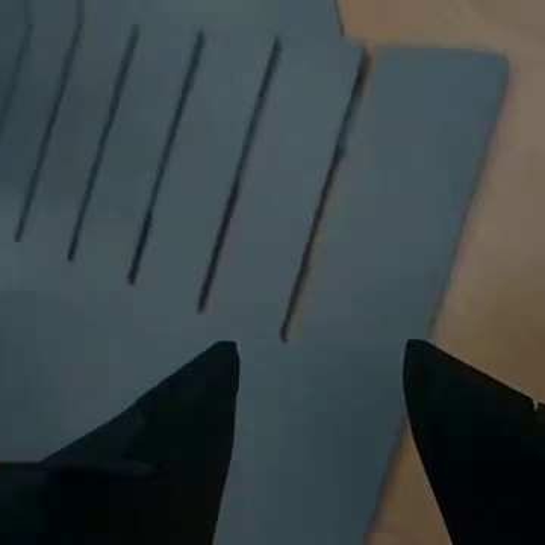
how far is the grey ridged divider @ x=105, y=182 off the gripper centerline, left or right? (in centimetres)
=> 7.9 to the left
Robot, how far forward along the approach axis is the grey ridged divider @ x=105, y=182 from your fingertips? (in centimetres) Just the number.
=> 9.4
